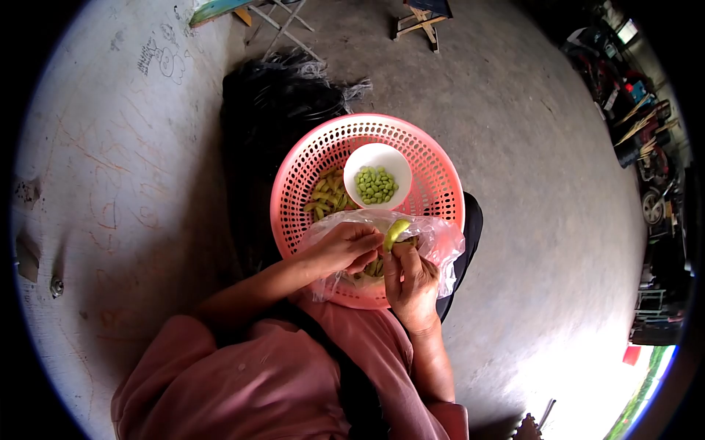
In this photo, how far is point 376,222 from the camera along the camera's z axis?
36.7cm

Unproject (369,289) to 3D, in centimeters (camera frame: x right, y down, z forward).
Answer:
(2.5, 11.7, 36.8)

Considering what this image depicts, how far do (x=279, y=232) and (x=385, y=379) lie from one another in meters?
0.262

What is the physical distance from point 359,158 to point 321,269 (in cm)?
22.2

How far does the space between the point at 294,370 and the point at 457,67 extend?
141.0 centimetres

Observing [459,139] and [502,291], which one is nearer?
[502,291]

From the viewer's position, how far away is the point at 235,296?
0.285 metres

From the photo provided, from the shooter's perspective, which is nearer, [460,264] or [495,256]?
[460,264]

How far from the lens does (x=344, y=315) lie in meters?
0.320

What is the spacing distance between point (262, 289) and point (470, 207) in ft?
1.327

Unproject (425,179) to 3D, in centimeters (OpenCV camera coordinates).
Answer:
(14.7, -8.3, 44.9)

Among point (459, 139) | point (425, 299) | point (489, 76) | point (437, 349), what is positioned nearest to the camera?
point (425, 299)

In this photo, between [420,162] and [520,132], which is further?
[520,132]

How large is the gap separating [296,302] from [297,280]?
7.0 centimetres

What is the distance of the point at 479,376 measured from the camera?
689 mm

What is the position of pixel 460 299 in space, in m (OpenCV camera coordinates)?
(0.407, 0.309, 0.764)

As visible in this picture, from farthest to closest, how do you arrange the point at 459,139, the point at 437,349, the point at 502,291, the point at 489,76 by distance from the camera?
the point at 489,76 → the point at 459,139 → the point at 502,291 → the point at 437,349

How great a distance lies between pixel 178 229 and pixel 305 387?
38.1 centimetres

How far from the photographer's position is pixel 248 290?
28.9 cm

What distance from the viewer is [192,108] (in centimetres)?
45.6

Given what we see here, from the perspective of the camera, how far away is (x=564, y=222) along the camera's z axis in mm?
840

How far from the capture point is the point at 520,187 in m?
0.847

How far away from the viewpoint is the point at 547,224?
83.7 cm
